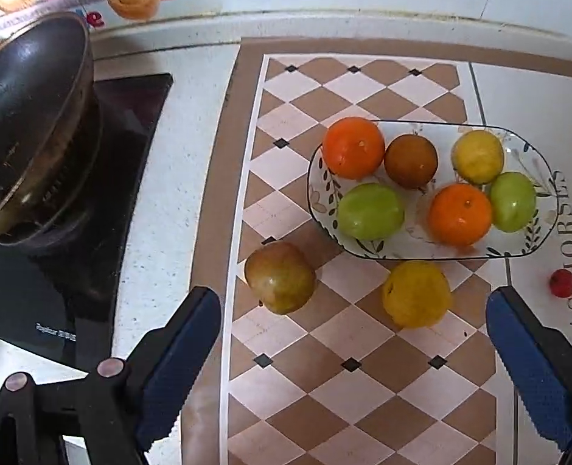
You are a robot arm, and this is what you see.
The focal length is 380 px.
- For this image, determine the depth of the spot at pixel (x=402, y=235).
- 36.4 cm.
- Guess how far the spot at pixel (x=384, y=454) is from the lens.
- 30.4 cm.
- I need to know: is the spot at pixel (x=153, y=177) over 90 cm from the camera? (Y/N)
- N.
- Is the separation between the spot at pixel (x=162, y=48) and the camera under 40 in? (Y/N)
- Y.
